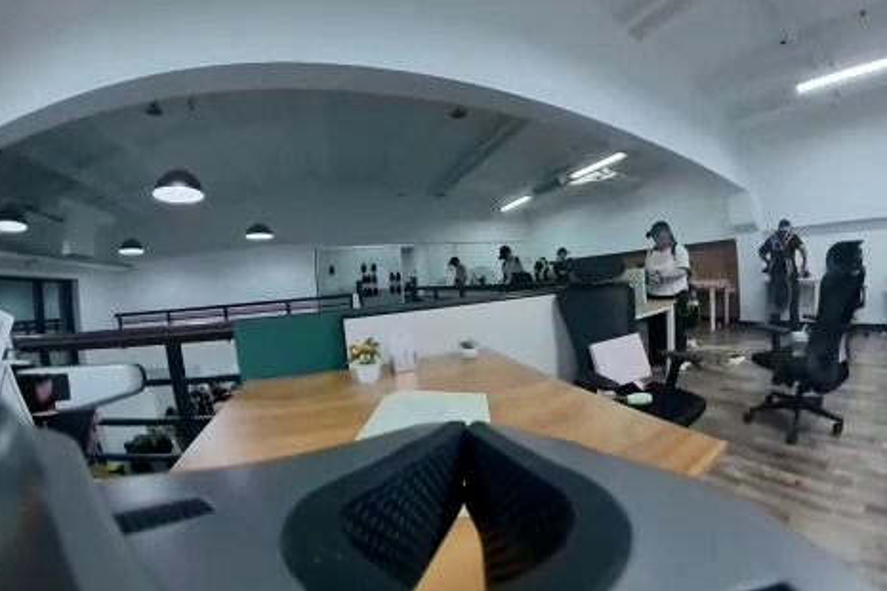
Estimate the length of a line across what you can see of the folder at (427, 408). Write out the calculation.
Actual size ≈ 24.7 cm
Endpoints: (371, 416), (487, 400)
Size in pixels = √((487 − 371)² + (416 − 400)²) = 117 px
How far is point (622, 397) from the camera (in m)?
1.216
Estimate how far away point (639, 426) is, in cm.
51.7
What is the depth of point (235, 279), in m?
4.864
